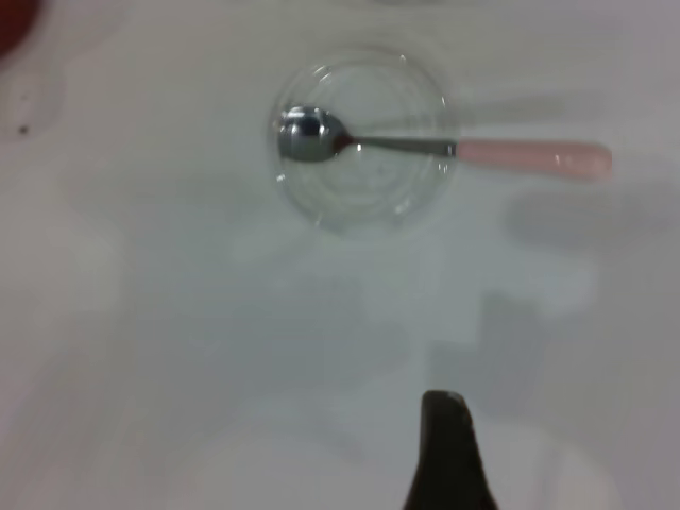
Q1. Range to the spoon at <446, 148> (inches)?
A1. approx. 11.8 inches

Q2. Distance of the spot at pixel <266, 54> from camera < 9 inches?
A2. no

Q3. What depth would a depth sensor at the camera report for the spot at pixel <150, 234> (inches)?
A3. approx. 13.0 inches

Q4. Quick one: depth of the spot at pixel <221, 52> (inches)?
A4. approx. 12.7 inches

